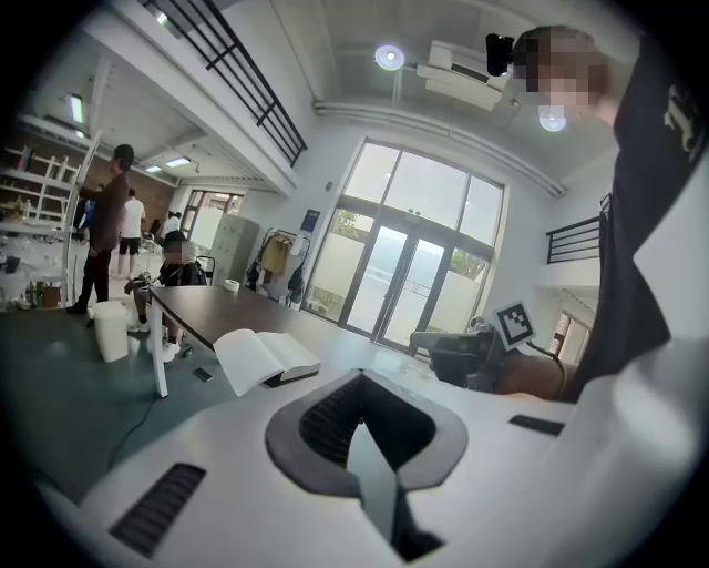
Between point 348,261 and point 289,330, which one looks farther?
point 348,261

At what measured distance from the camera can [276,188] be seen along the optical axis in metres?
3.011

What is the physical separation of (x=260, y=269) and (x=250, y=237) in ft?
3.024

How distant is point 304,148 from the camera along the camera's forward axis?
327.5 cm

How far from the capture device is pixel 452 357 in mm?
227

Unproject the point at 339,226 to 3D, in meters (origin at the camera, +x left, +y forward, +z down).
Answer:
(0.391, 3.526, -1.283)

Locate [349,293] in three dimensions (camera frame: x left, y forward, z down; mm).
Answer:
(164, 3449, 166)

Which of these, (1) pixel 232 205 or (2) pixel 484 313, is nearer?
(2) pixel 484 313

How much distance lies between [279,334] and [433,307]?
313.8 centimetres

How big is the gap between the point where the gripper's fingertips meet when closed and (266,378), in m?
0.489

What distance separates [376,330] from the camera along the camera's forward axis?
3375 mm

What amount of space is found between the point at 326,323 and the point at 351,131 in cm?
446.7

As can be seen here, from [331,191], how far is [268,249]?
175.6 cm

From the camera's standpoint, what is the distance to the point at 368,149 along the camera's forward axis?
345.7 centimetres

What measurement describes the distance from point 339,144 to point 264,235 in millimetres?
2766

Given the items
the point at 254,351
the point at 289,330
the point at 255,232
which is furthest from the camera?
the point at 255,232

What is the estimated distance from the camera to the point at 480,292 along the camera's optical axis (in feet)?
9.909

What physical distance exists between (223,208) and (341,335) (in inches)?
219.06

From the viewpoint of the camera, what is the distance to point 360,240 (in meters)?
3.461

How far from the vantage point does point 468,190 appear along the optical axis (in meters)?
3.105

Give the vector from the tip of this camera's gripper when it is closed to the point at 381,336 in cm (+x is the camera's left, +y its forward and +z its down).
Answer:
(-49.3, 324.7, 100.9)

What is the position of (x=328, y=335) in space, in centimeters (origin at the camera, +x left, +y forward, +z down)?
(18.4, 102.6, 31.8)

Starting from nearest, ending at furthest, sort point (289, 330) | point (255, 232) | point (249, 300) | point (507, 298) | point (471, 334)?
point (471, 334)
point (289, 330)
point (249, 300)
point (507, 298)
point (255, 232)

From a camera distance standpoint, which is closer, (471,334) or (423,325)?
(471,334)

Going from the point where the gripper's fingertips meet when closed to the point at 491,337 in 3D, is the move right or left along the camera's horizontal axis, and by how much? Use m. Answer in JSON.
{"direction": "right", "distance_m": 0.195}

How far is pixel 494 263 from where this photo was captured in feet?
9.271

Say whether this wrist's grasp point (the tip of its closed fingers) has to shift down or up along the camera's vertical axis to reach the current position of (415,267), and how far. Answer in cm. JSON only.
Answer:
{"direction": "up", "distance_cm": 41.0}
